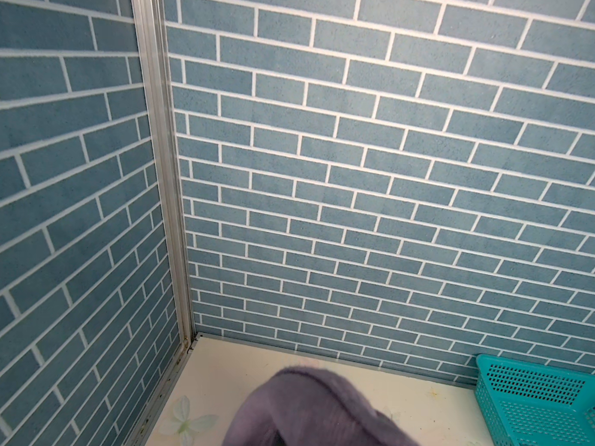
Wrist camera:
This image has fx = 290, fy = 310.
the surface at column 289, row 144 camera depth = 559 millimetres
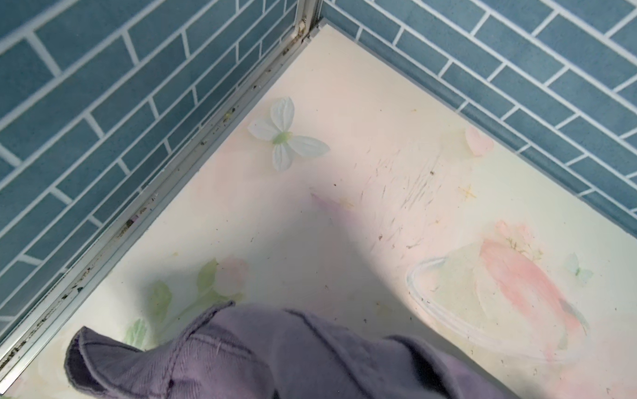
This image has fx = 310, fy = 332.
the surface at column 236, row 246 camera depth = 384 millimetres
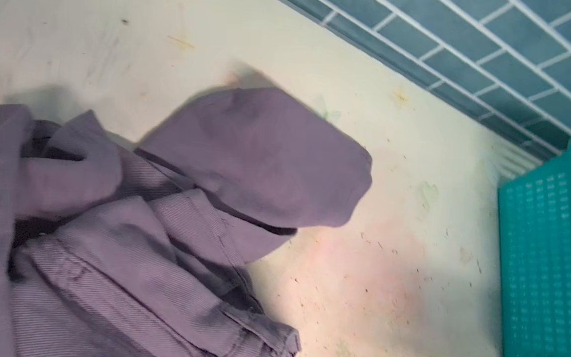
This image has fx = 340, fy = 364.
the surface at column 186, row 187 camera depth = 310 millimetres
